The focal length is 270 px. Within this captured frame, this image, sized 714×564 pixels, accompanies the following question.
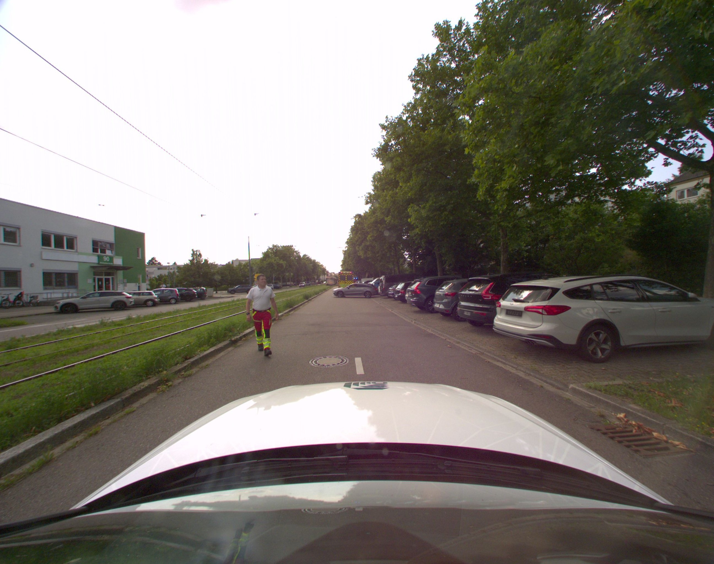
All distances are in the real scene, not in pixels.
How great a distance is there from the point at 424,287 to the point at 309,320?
538 cm

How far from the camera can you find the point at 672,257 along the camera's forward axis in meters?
12.8

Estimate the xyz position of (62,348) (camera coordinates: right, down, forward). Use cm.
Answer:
(-776, 174, 692)

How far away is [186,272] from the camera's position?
44827 millimetres

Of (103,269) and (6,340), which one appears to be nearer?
(6,340)

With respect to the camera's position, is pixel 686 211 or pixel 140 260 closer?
pixel 686 211

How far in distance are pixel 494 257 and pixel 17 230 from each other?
47.4 metres

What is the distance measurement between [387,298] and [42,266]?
33.1 m

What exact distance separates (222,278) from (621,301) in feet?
190

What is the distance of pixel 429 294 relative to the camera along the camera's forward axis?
1226 centimetres

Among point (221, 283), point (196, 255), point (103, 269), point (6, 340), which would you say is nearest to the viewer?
point (6, 340)

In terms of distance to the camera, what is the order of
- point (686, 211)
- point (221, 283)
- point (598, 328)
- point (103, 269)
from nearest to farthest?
point (598, 328)
point (686, 211)
point (103, 269)
point (221, 283)

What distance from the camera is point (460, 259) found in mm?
31645

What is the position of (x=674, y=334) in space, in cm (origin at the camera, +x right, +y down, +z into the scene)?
(567, 97, 484)

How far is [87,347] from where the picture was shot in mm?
6781

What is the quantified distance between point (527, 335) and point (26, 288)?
38631 mm

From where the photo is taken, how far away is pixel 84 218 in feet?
98.3

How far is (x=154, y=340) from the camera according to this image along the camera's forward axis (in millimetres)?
7570

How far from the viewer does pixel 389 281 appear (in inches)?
940

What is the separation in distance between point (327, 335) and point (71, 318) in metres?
18.6

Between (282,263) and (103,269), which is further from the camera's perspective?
(282,263)

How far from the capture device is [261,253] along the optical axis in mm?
78205

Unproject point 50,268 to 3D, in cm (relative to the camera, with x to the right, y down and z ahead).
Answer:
(-3065, -113, 2628)
